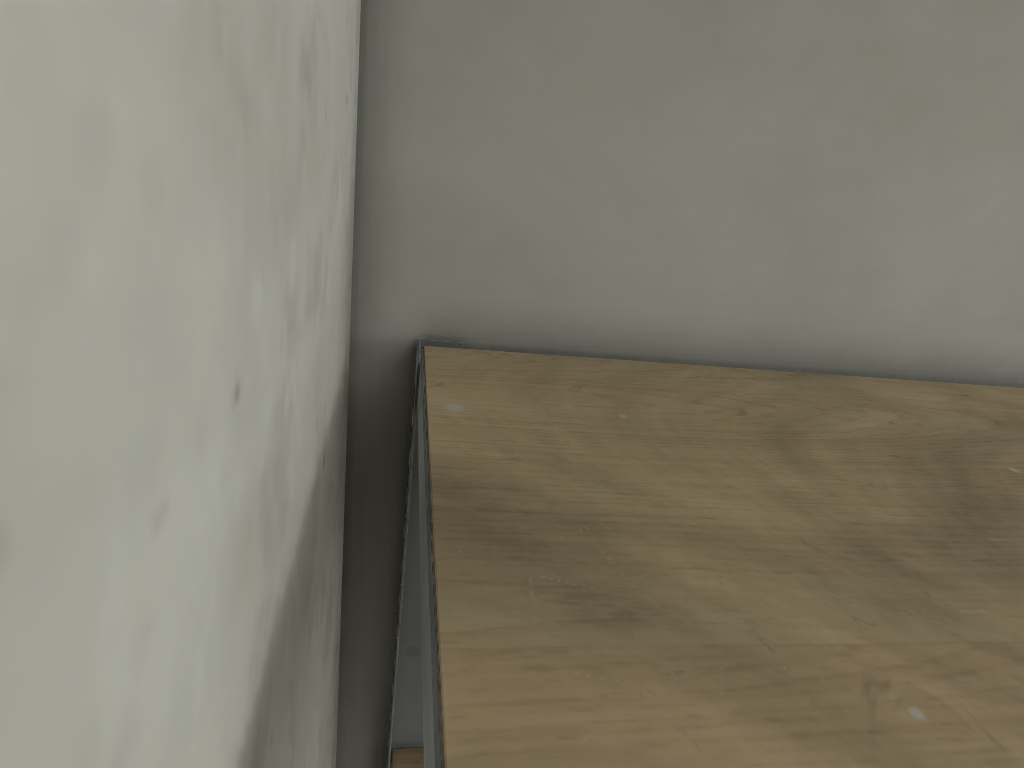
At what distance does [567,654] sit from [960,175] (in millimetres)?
555

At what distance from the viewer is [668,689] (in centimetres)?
22.9

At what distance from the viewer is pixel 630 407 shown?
466 millimetres

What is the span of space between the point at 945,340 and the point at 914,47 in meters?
0.265

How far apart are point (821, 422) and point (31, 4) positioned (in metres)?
0.508

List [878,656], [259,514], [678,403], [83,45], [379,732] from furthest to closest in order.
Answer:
[379,732]
[678,403]
[878,656]
[259,514]
[83,45]

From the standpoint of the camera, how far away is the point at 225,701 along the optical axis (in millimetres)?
171

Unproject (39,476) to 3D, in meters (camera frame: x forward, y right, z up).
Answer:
(0.073, -0.053, -0.010)

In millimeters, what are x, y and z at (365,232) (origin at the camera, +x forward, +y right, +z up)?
(502, -114, 117)

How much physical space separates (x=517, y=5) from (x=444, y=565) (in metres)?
0.390

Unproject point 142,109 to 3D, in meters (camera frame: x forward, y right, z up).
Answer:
(0.095, -0.054, 0.040)

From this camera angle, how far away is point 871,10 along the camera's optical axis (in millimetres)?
492

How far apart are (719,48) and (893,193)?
0.201 meters

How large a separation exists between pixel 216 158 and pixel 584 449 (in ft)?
0.966

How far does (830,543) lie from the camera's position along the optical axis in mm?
331

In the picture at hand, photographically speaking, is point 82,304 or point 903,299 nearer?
point 82,304

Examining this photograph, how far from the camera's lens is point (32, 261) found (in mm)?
69

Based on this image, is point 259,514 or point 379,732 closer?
point 259,514

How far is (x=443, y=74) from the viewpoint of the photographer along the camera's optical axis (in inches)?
18.41

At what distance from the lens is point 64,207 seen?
2.96 inches

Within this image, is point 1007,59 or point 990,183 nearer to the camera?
point 1007,59

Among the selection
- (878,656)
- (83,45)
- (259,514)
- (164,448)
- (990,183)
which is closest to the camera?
(83,45)

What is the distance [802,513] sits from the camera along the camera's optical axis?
1.166ft
